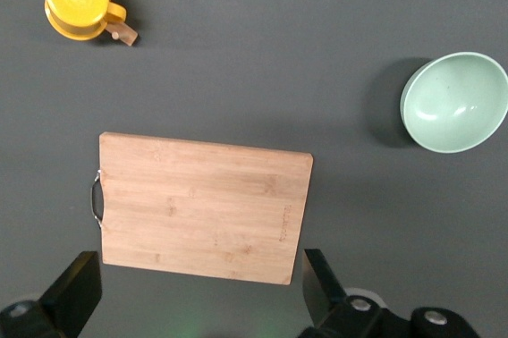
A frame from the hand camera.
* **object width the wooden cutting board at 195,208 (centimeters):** 33
